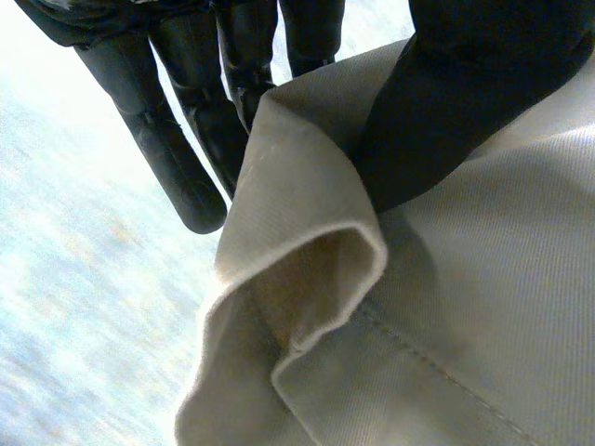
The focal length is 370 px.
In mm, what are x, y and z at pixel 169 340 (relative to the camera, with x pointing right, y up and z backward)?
(-193, -172, -545)

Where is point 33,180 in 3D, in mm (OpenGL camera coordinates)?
(-386, 66, -526)

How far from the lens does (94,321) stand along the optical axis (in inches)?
20.76

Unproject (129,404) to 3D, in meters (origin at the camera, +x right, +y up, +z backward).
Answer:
(-0.246, -0.261, -0.528)

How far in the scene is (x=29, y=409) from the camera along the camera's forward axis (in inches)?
19.83

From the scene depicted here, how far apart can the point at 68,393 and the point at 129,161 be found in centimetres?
34.7

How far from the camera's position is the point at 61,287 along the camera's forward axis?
1.714 feet

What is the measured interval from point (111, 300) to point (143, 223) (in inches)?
4.81

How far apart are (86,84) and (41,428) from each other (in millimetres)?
502

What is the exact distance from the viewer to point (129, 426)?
526mm

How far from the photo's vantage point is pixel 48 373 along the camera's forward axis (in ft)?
1.678

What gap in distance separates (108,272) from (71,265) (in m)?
0.052

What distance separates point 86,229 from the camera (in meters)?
0.535

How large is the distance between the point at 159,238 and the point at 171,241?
1.8 centimetres

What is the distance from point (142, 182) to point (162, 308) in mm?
193

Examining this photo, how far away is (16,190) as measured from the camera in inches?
20.49

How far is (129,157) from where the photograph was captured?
0.554 meters

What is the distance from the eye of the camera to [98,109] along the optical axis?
549mm
